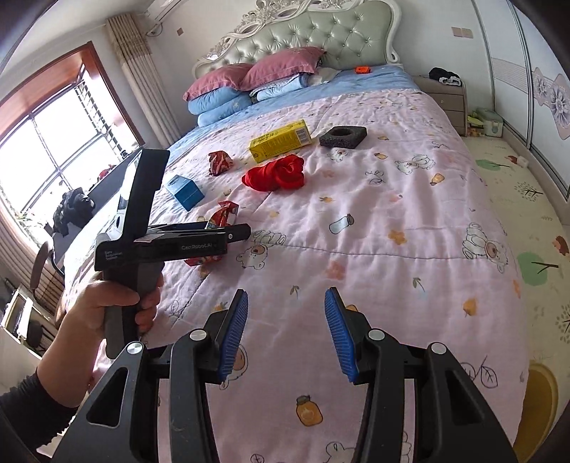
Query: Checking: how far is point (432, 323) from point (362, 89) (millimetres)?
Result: Approximately 918 millimetres
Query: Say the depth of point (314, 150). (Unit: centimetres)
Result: Approximately 36.8 centimetres
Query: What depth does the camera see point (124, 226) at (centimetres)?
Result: Approximately 14.5 centimetres
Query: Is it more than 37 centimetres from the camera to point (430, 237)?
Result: No
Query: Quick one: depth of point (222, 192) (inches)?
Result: Approximately 15.0 inches
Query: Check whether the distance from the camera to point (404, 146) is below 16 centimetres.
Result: No
